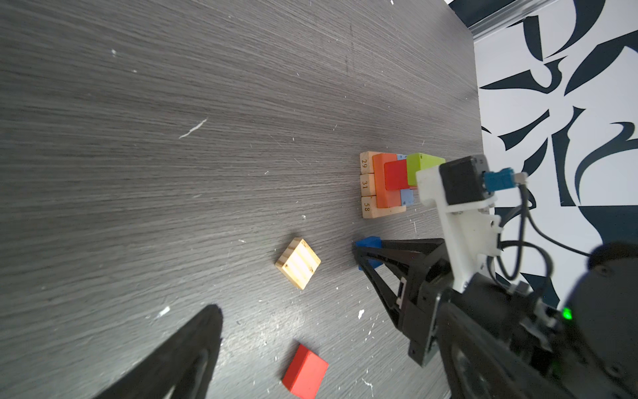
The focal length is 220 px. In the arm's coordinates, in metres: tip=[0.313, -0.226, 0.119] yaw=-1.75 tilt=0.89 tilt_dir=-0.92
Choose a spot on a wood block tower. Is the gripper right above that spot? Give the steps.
Wood block tower: pixel (389, 183)
Going straight down, the gripper lands at: (238, 277)
Error right in the image ≈ 0.149 m
Error up in the image ≈ 0.080 m
Image right, in the arm's axes = (cos(yaw), sin(yaw)) = (cos(-1.75), sin(-1.75)) = (-0.178, -0.984)
Image up, in the arm's axes = (-sin(yaw), cos(yaw)) = (0.984, -0.178)
Move = error right × image right + error up × image up = 0.149 × (-0.178, -0.984) + 0.080 × (0.984, -0.178) = (0.052, -0.161) m
Target = tip + move = (0.313, -0.226) + (0.052, -0.161) = (0.365, -0.387) m
Distance to move = √(0.052² + (-0.161)²) = 0.169 m
Lined up (within 0.02 m)? 0.169 ≥ 0.02, so no
